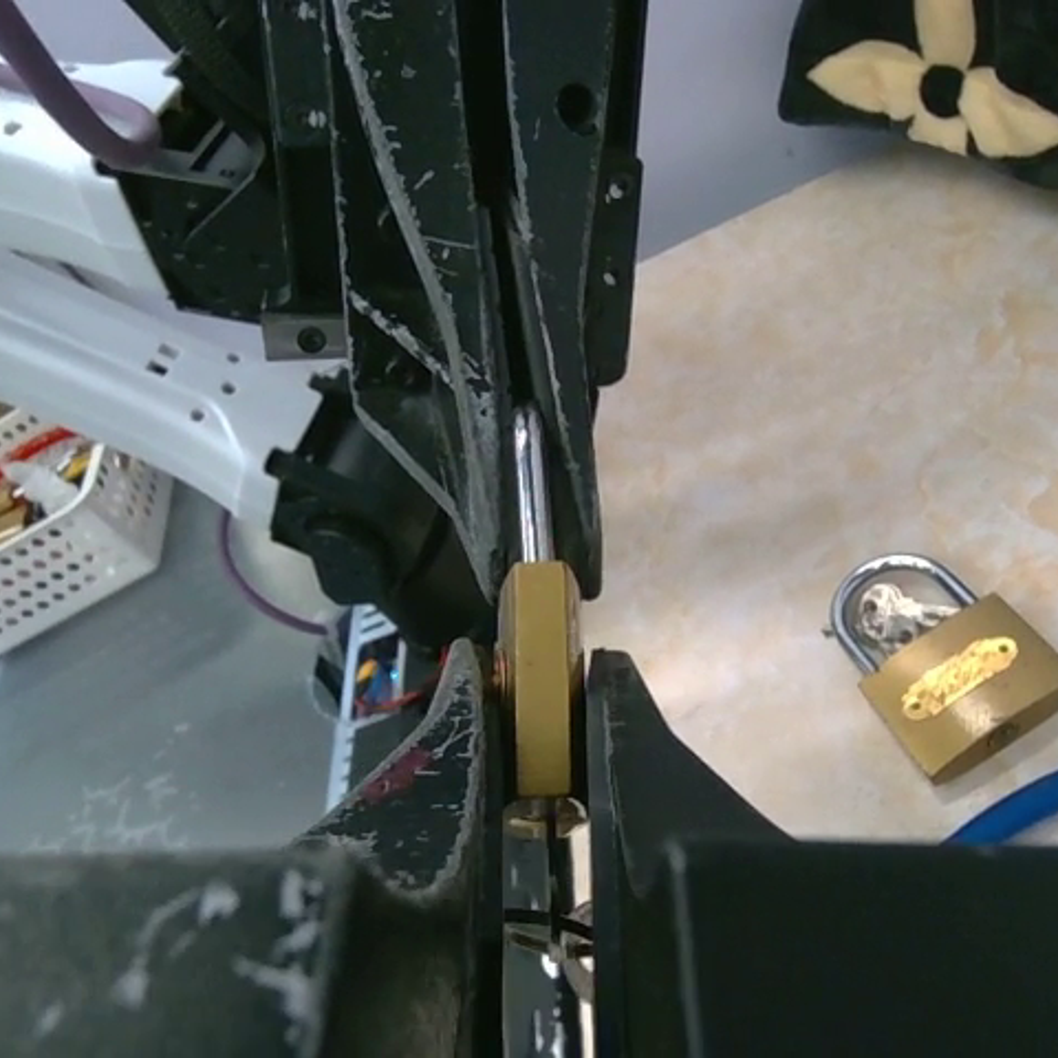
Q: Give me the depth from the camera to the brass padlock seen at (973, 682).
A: Approximately 357 millimetres
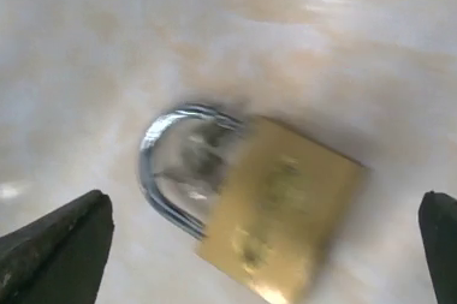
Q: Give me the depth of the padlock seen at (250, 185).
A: Approximately 210 millimetres
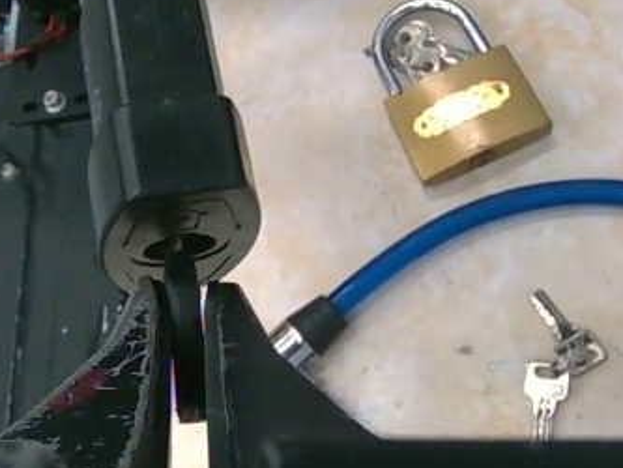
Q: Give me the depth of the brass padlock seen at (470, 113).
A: Approximately 391 millimetres
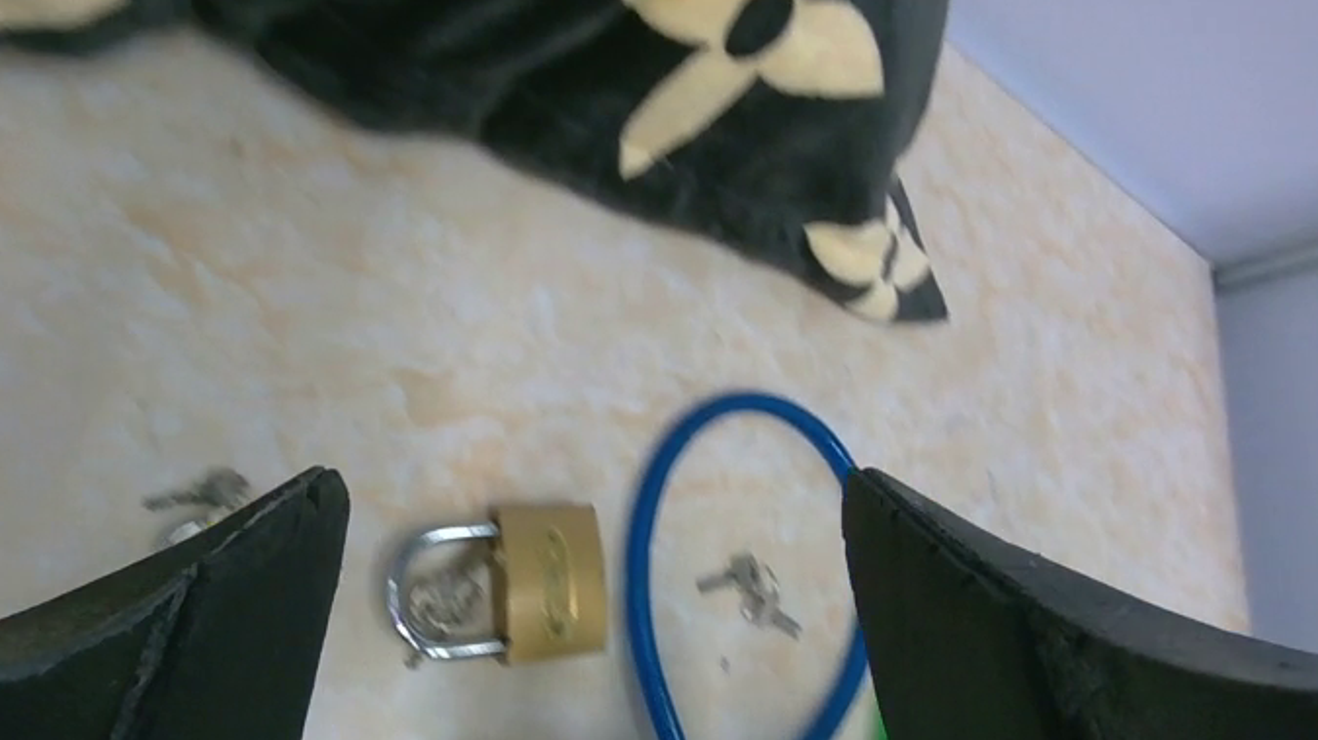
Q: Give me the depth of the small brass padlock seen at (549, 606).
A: Approximately 364 millimetres
